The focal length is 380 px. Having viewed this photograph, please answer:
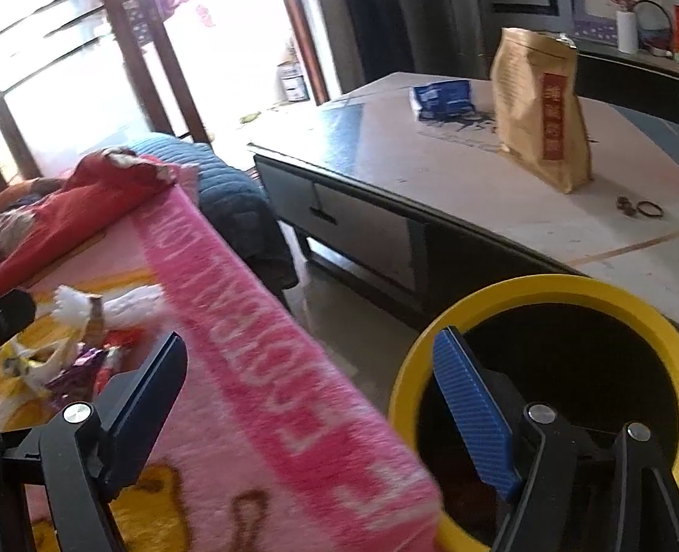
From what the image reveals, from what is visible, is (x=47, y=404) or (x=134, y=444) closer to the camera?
(x=134, y=444)

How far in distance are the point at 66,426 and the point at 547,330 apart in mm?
378

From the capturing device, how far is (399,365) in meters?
0.898

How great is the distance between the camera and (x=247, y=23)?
81.51 inches

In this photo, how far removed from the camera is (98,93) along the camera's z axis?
4.090 ft

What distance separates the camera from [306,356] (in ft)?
0.862

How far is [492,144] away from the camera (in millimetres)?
705

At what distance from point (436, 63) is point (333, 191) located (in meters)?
1.572

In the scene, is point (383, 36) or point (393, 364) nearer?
point (393, 364)

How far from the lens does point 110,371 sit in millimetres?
254

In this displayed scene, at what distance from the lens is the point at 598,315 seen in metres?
0.296

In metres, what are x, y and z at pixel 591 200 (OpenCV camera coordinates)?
(0.409, -0.109, 0.505)

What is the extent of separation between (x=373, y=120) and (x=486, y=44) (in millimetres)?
1353

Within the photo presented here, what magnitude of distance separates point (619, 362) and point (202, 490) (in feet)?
1.206

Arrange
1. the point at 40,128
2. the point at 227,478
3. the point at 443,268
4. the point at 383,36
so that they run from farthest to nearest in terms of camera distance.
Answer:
the point at 383,36 > the point at 40,128 > the point at 443,268 > the point at 227,478

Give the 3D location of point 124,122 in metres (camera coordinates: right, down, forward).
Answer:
(-0.949, -0.671, 1.390)

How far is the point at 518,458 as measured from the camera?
0.069 metres

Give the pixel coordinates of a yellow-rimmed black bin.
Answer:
[631, 307]
